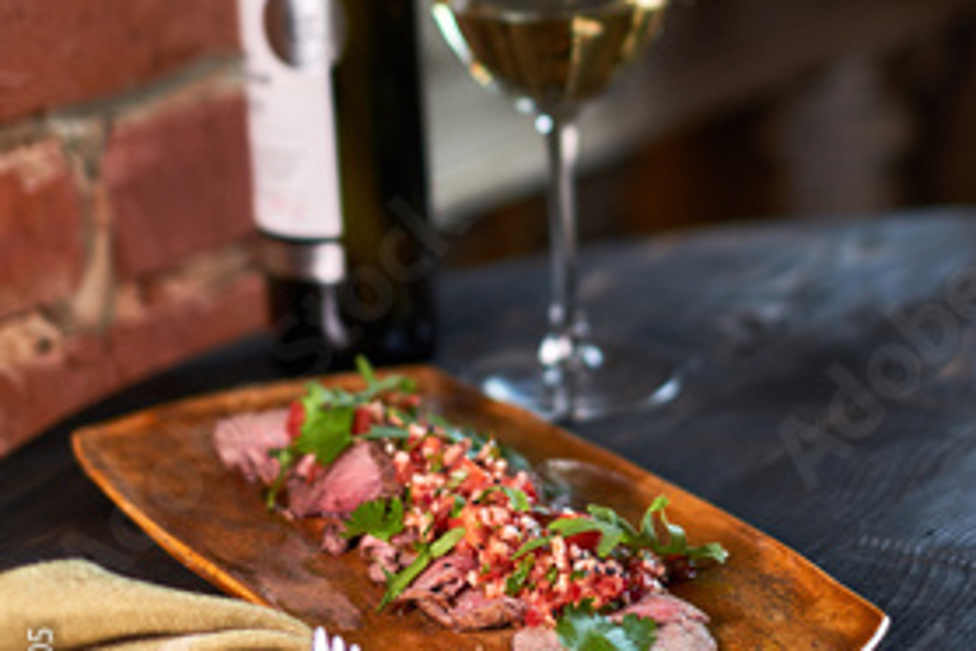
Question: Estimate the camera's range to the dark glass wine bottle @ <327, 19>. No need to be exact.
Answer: 1.07m

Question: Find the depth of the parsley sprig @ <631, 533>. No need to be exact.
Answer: 0.88m

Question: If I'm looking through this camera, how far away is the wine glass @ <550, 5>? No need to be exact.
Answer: 1.09m

